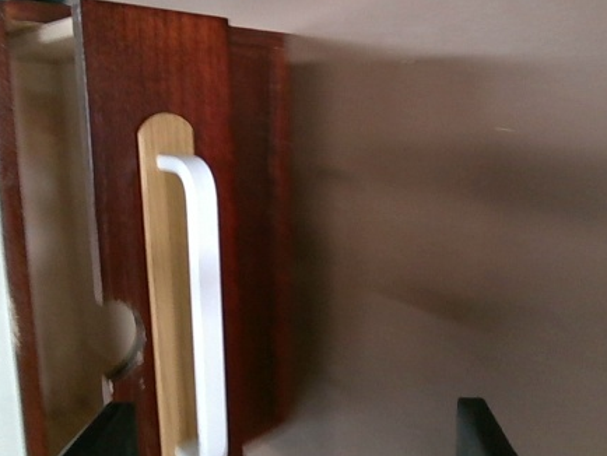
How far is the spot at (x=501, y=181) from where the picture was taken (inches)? 11.6
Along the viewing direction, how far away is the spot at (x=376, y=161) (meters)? 0.363
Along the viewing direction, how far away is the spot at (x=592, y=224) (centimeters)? 26.0
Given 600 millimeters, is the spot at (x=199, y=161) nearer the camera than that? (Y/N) Y
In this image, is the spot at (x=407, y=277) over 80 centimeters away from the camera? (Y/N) N
